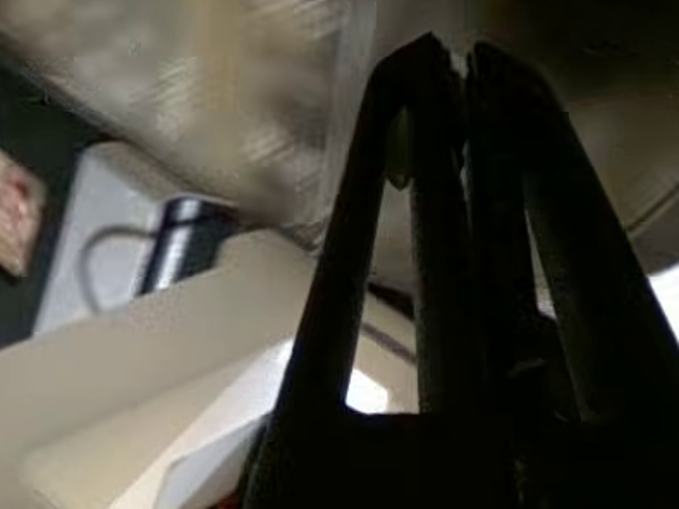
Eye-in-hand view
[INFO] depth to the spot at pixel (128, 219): 511 mm
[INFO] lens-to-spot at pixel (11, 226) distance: 569 mm
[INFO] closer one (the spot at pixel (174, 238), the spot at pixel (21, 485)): the spot at pixel (21, 485)
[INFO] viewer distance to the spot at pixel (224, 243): 475 mm
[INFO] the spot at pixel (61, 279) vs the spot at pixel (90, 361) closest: the spot at pixel (90, 361)
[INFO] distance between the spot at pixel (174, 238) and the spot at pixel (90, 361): 133 mm
